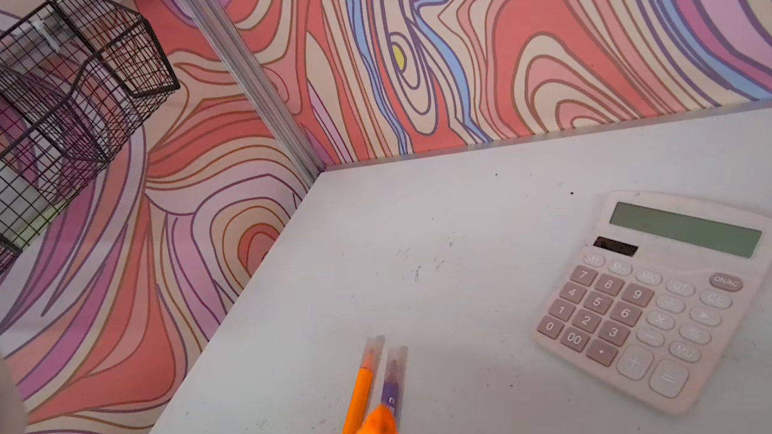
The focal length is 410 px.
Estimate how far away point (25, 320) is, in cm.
49.7
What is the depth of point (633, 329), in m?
0.302
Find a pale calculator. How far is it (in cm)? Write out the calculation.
Pixel: (647, 305)
Endpoints: (605, 381), (703, 200)
Size in pixels = √((703 - 605)² + (381 - 200)²) = 206 px
Physical size ≈ 14.9 cm
Distance from the camera = focal length × physical size / size in pixels = 410 × 14.9 / 206 = 29.7 cm
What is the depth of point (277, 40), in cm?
64.2
